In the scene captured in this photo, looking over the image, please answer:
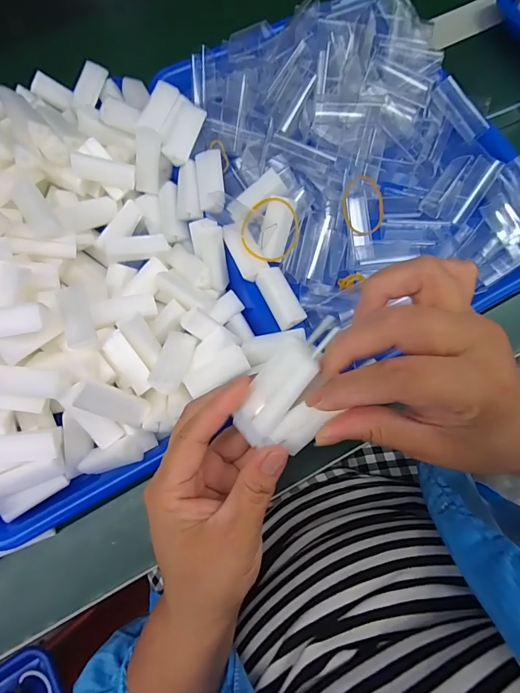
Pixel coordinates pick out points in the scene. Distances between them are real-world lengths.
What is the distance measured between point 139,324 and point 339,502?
24.4 cm

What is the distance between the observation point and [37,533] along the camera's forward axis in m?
0.264

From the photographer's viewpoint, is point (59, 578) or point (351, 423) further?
point (59, 578)

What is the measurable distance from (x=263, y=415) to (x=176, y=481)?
5.5cm

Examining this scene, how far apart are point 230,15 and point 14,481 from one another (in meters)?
1.081

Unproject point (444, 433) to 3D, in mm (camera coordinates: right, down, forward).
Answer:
(86, 41, 180)

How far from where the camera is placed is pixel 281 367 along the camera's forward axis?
19.6 cm

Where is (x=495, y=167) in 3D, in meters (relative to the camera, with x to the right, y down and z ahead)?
(0.185, -0.141, 0.304)

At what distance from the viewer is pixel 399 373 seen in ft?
0.522

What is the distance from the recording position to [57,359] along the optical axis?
0.848ft

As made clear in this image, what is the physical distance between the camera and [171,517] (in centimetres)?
19.8

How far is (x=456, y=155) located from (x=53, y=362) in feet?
1.174

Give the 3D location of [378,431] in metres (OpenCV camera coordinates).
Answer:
(0.057, 0.041, 0.187)

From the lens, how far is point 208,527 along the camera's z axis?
196 mm

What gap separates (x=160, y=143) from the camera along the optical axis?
29.7 cm

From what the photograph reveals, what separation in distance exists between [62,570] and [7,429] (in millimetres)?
110

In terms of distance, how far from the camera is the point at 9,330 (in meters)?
0.237

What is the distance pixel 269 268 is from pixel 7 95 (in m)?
0.234

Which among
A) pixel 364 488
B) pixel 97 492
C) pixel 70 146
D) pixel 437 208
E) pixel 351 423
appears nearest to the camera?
pixel 351 423

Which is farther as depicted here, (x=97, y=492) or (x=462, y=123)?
(x=462, y=123)

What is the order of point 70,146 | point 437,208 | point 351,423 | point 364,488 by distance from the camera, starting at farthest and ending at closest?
1. point 364,488
2. point 437,208
3. point 70,146
4. point 351,423

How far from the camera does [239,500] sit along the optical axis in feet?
0.641

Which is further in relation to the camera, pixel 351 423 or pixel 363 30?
pixel 363 30
